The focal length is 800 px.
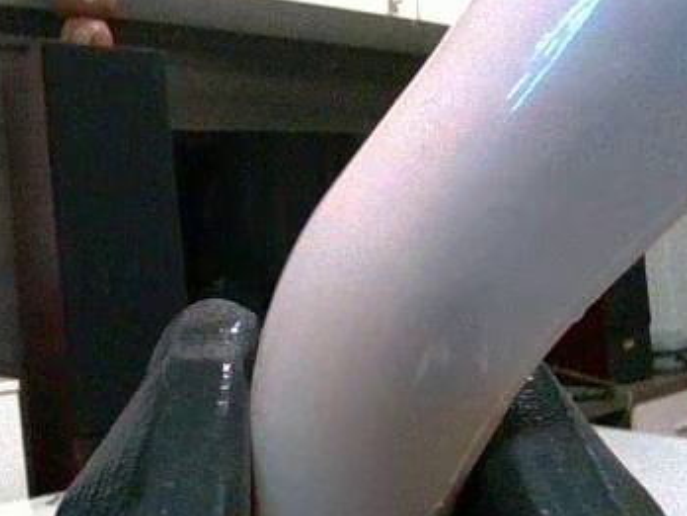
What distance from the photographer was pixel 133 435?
0.063m

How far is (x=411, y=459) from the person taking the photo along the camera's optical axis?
6.2cm

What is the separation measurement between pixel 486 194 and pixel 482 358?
13 millimetres

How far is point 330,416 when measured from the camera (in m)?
0.062

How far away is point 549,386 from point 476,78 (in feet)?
0.098

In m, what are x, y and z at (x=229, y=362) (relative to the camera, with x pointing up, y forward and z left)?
(-0.010, 0.072, 0.011)

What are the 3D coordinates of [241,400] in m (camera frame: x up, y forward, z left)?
(-0.012, 0.068, 0.009)

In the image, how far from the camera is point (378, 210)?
6.3 centimetres

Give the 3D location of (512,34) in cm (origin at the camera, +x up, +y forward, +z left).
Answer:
(1.7, 6.3, -1.3)

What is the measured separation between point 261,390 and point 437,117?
0.088 feet

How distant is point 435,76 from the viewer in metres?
0.065

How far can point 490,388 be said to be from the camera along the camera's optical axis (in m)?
0.063

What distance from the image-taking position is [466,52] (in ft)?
0.211

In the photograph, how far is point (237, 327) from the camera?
0.078m

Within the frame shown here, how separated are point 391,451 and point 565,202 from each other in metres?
0.023

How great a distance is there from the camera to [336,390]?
0.062 metres
